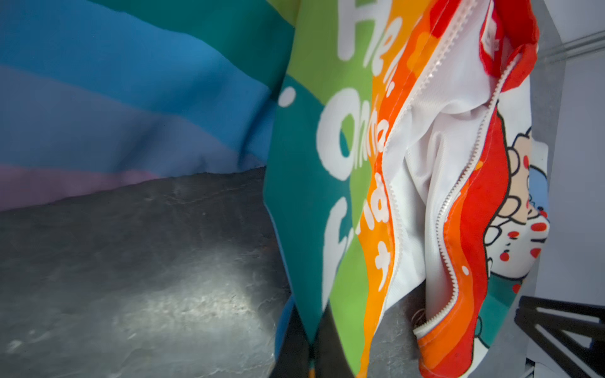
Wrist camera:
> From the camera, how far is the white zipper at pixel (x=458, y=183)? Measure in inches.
7.8 in
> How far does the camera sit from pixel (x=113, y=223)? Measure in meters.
0.110 m
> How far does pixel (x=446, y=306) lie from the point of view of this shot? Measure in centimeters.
21.2 cm
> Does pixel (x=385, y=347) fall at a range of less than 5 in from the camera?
no
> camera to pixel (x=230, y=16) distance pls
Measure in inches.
4.3 in
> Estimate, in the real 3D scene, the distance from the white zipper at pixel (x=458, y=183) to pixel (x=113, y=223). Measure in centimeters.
25.8 cm
